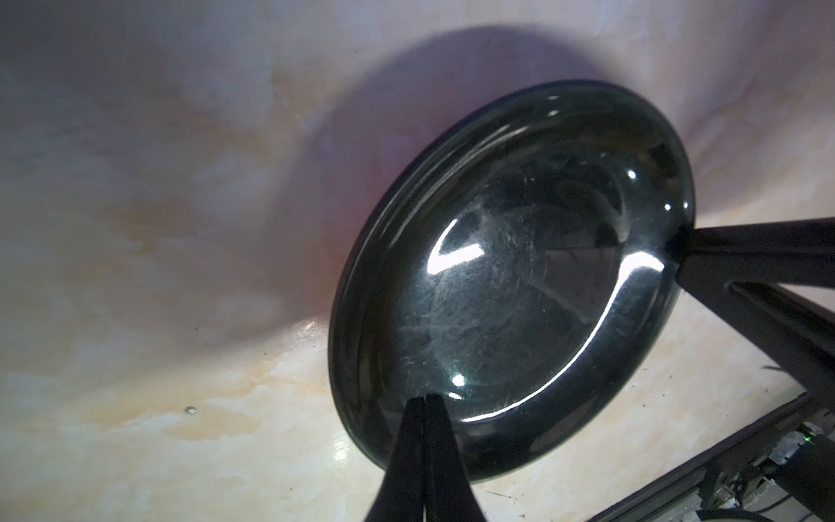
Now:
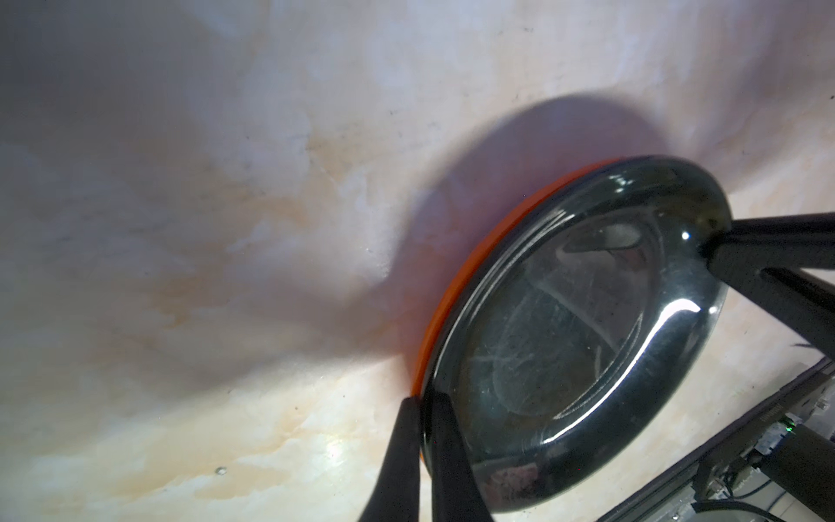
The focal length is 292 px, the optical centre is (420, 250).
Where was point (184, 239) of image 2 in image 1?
[150, 164]
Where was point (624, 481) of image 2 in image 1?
[621, 479]
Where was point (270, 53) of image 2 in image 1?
out of view
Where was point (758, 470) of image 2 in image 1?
[773, 482]
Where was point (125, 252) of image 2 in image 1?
[93, 172]
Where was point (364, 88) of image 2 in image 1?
[328, 22]
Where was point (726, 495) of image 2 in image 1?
[735, 505]
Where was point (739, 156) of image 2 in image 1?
[740, 127]
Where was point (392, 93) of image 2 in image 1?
[357, 29]
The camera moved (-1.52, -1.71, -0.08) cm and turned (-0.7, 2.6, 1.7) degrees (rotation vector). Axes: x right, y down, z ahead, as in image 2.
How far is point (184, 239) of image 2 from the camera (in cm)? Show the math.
Match in image 1: (150, 164)
Lens distortion: small
With the camera's turn undone = (150, 164) rotated by (0.7, -2.6, -1.7) degrees = (121, 165)
Parallax in y = 165 - 239 = -74 px
Pixels from centre = 165 - 250 = -85 px
Depth = (focal length · move down - pixels from centre · move ahead) / parallax = (292 · (-1.71) - (-85) · (-0.08)) / (-74) = (-499.32 - 6.8) / (-74) = -506.12 / (-74) = 6.8 cm
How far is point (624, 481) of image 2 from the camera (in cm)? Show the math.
Match in image 1: (621, 479)
Lens distortion: small, but non-square pixels can throw off triangulation
Estimated depth ≈ 24.3 cm
